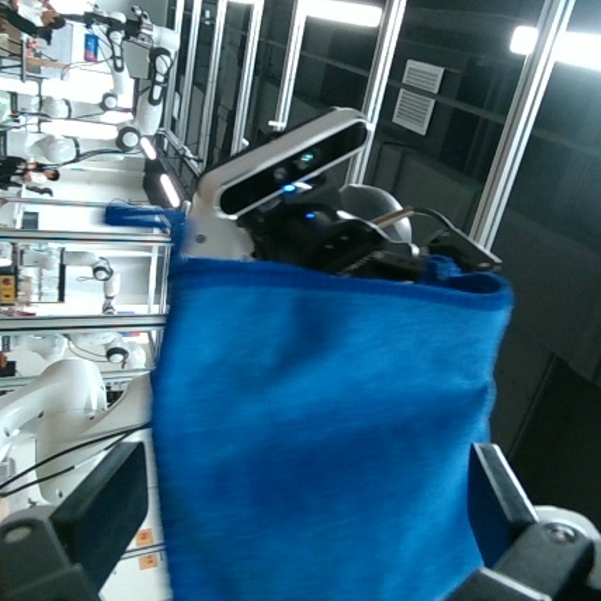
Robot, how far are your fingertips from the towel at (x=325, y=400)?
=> The gap from the gripper tips to the towel is around 33 mm.
